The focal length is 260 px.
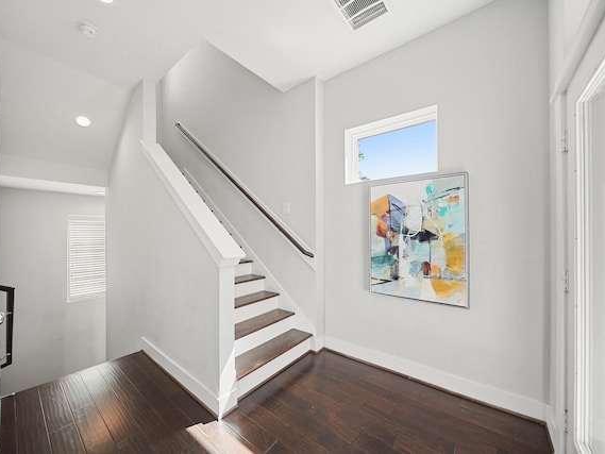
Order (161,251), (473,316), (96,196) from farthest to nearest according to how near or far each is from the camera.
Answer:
(96,196), (161,251), (473,316)

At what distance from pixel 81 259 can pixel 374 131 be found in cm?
515

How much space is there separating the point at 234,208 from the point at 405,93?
2.39 metres

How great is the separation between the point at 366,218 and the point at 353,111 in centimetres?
104

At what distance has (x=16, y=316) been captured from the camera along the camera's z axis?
387 centimetres

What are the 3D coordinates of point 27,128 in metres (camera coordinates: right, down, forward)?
(-2.82, -1.01, 2.72)

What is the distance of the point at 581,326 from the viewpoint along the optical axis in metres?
1.17

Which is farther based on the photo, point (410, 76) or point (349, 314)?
point (349, 314)

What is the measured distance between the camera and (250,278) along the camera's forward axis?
2.94 metres

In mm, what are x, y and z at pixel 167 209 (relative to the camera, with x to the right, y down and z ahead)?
(-1150, -143, 2233)

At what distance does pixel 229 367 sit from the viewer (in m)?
1.77

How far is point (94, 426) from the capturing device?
1617mm

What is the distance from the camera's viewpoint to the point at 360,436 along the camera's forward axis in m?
1.52

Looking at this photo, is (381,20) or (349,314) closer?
(381,20)

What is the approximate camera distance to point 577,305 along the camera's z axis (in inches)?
46.6

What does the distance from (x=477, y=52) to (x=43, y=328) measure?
6.32 meters

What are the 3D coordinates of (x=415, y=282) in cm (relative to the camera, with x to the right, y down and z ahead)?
(91, 45, 206)

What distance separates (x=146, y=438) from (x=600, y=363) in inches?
90.2

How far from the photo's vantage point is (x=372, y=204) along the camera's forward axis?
2292 mm

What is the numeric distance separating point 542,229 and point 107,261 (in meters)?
4.55

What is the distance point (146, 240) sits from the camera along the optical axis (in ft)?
8.43

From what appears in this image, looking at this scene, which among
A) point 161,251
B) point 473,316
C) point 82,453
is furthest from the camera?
point 161,251

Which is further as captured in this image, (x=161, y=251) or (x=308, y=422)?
(x=161, y=251)
